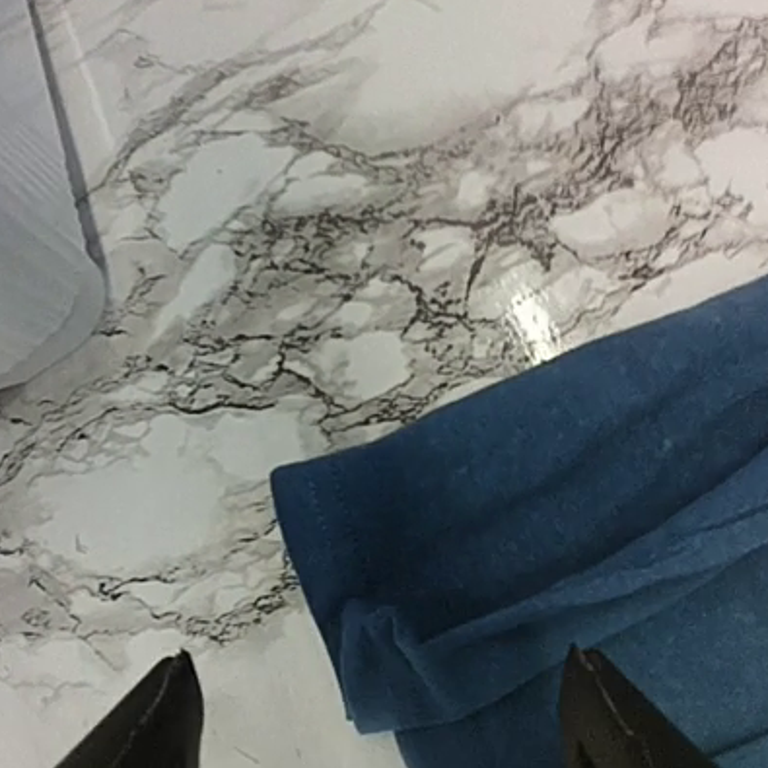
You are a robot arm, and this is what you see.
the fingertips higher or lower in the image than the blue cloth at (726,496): lower
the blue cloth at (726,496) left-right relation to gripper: right
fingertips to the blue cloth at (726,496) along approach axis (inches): 2.7
